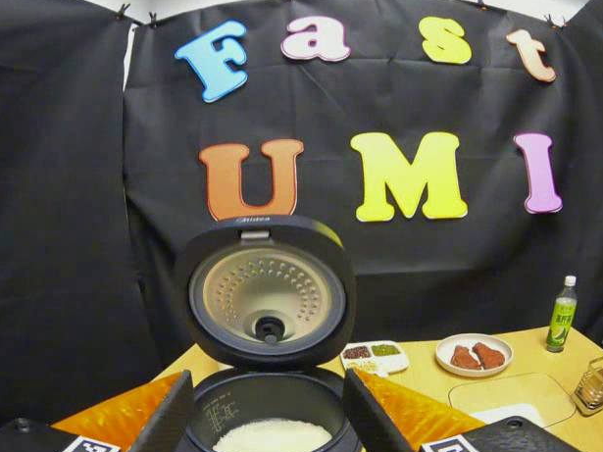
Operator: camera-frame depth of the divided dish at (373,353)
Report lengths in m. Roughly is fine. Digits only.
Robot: 0.68
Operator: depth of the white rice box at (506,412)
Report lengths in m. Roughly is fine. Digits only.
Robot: 0.37
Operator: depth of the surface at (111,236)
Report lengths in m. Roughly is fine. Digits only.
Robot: 0.84
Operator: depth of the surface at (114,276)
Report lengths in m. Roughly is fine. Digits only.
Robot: 0.83
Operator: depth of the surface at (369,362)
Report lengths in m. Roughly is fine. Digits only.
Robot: 0.64
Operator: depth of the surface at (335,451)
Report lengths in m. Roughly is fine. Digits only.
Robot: 0.24
